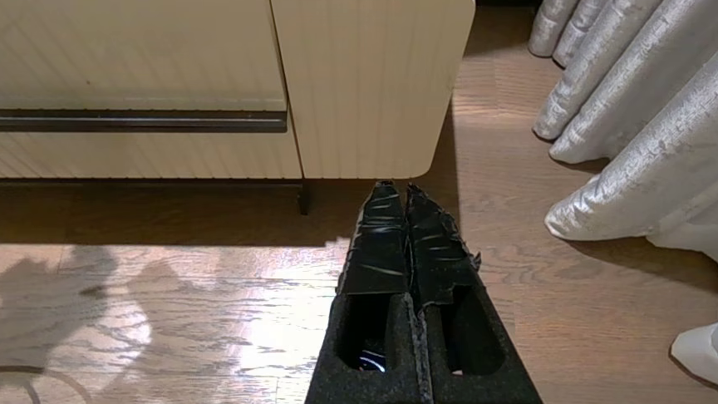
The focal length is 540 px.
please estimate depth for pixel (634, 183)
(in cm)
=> Around 50.5 cm.
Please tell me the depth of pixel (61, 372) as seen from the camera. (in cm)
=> Around 61.1 cm.
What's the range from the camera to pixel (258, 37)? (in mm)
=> Around 390 mm.
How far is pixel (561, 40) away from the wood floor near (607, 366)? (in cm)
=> Around 41.8 cm.
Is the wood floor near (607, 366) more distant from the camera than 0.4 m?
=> Yes.
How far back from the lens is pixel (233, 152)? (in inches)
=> Around 21.1 in.
